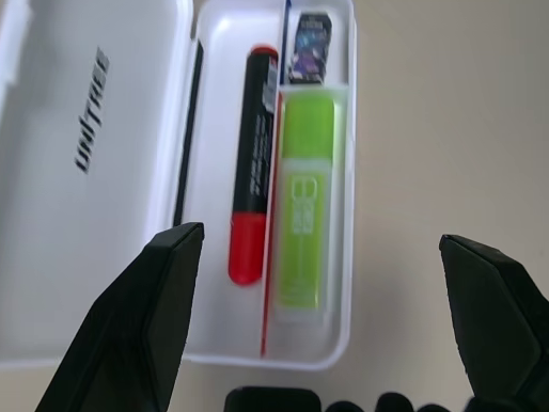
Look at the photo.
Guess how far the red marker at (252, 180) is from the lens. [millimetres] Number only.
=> 201
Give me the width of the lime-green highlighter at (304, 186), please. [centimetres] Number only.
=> 2.4
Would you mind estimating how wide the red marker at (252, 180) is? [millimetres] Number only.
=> 16
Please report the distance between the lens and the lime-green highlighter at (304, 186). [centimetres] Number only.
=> 19.9
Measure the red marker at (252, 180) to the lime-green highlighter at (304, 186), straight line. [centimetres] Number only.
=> 2.5
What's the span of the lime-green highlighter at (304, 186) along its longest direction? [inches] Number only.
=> 4.4
